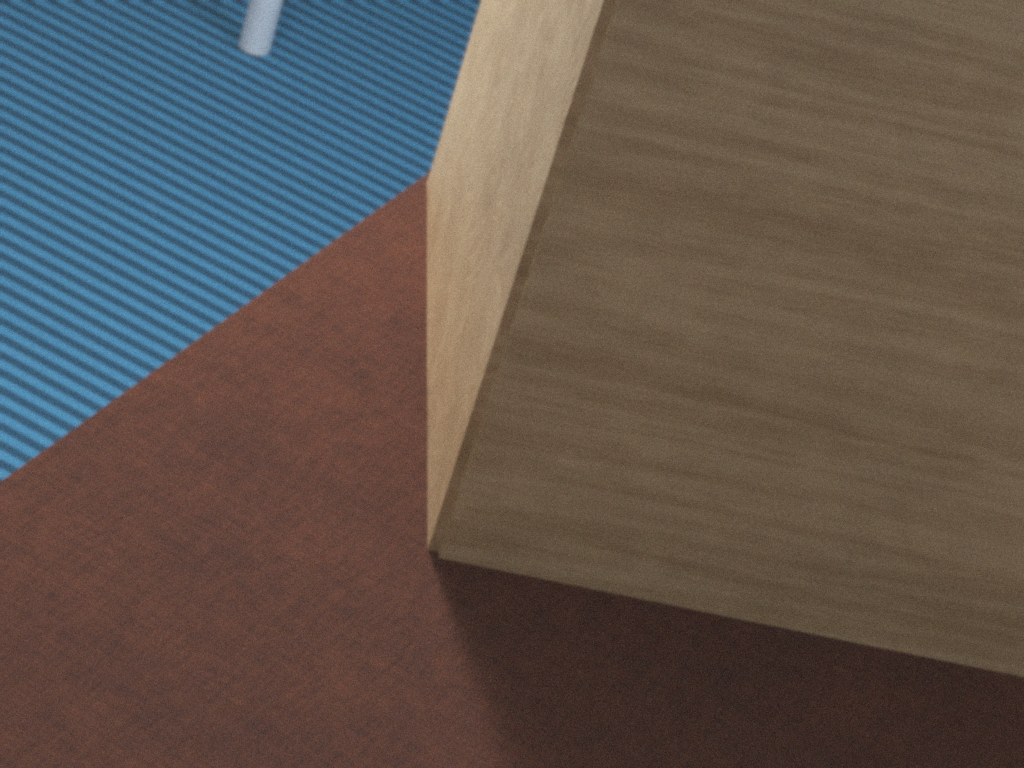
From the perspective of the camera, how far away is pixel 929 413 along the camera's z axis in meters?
1.182

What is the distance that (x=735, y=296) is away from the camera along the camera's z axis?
1.153 m

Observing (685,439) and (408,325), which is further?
(408,325)

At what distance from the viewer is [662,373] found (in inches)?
46.06

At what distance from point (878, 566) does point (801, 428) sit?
6.8cm

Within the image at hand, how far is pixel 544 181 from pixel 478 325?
0.298 ft

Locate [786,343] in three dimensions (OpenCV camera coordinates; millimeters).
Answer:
(94, -14, 1164)

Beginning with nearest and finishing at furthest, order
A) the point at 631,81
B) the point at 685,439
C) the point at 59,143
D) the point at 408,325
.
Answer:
the point at 631,81, the point at 685,439, the point at 408,325, the point at 59,143

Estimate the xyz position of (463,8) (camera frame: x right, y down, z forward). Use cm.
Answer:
(-4.5, -35.0, 318.6)

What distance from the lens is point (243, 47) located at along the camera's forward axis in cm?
300.6

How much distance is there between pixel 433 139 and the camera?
296.8cm

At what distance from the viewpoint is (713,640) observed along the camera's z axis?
3.987 feet

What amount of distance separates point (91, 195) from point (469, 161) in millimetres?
1465

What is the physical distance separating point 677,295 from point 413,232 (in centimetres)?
25.9

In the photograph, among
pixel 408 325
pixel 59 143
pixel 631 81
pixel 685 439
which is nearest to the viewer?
pixel 631 81

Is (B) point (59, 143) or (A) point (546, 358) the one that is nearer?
(A) point (546, 358)

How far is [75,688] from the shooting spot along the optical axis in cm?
110.1

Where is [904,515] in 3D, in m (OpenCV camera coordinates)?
(0.139, 0.046, 1.206)

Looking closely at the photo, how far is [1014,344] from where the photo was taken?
3.827 ft

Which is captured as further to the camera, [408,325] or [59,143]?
[59,143]

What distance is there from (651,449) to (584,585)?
0.063 metres

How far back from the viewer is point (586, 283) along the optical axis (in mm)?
1149

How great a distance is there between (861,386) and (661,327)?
0.074m
